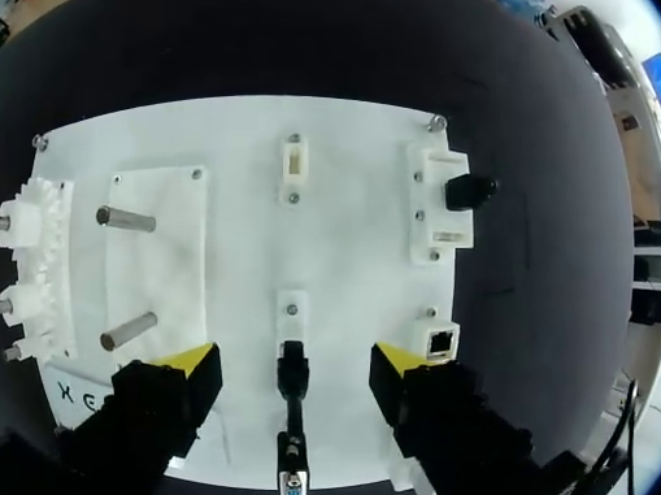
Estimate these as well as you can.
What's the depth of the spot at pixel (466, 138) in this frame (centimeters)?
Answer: roughly 16.6 centimeters
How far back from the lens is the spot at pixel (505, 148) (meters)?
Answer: roughly 0.173 meters
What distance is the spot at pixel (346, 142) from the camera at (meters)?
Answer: roughly 0.142 meters
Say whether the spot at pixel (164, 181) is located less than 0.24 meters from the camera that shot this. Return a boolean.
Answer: true
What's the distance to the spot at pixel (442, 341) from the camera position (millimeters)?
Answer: roughly 132 millimeters
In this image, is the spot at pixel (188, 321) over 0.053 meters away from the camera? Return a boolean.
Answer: true
